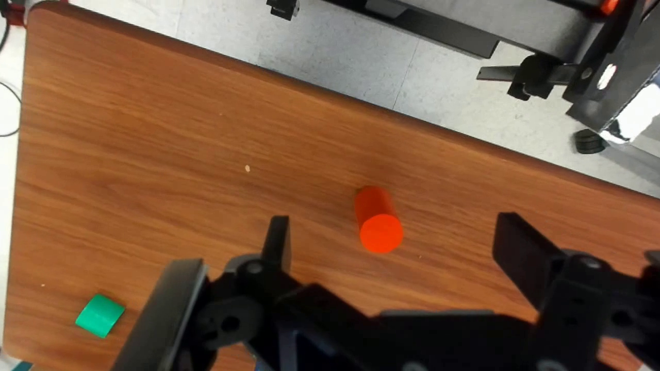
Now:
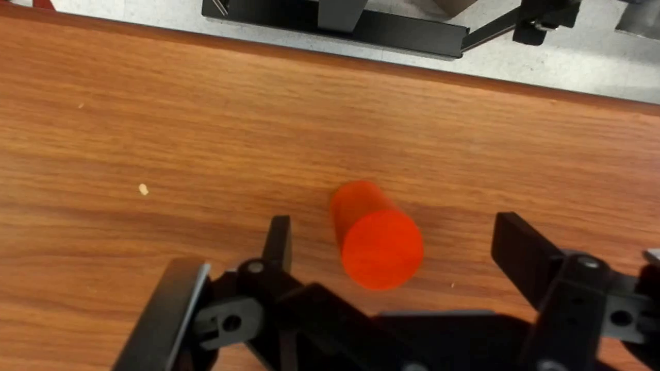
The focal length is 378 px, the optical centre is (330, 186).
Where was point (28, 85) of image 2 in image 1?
[191, 96]
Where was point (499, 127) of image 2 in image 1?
[467, 170]
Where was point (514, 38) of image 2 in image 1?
[508, 92]
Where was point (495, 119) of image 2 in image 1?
[466, 165]
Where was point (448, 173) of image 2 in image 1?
[431, 192]
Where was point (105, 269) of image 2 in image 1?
[216, 210]
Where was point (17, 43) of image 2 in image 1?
[190, 71]
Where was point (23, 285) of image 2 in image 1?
[167, 210]
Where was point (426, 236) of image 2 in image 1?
[410, 225]
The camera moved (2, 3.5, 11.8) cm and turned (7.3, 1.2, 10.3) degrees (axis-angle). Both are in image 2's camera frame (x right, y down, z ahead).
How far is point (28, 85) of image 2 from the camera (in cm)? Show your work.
Same point in image 1: (191, 96)
Lens distortion: small
Corrected for the turn = (191, 96) rotated by (-7.3, -1.2, -10.3) degrees = (175, 171)
Disparity in x = 175 - 28 = 147 px
Pixels from centre = 175 - 330 = -155 px
Depth = (focal length · move right - pixels from centre · move ahead) / disparity = (378 · 2 - (-155) · 11.8) / 147 = (756 - (-1829)) / 147 = 2585 / 147 = 17.6 cm
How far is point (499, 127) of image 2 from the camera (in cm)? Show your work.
Same point in image 1: (467, 170)
Lens distortion: small
Corrected for the turn = (467, 170) rotated by (-7.3, -1.2, -10.3) degrees = (457, 195)
Disparity in y = 195 - 127 = 68 px
Pixels from centre = 195 - 186 = 9 px
Depth = (focal length · move down - pixels from centre · move ahead) / disparity = (378 · 3.5 - 9 · 11.8) / 68 = (1323 - 106.2) / 68 = 1216.8 / 68 = 17.9 cm
